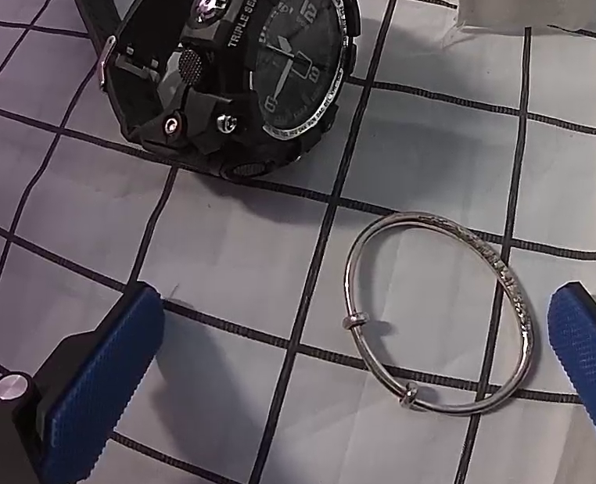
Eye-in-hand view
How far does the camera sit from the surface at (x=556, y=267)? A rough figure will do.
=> I'd estimate 11 cm.
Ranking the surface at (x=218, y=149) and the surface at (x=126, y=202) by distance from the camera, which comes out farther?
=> The farther one is the surface at (x=126, y=202).
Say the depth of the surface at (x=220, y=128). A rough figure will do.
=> Close to 9 cm.
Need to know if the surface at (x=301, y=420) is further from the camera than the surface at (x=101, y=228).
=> No
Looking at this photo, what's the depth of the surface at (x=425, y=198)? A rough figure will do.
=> It's about 12 cm away.
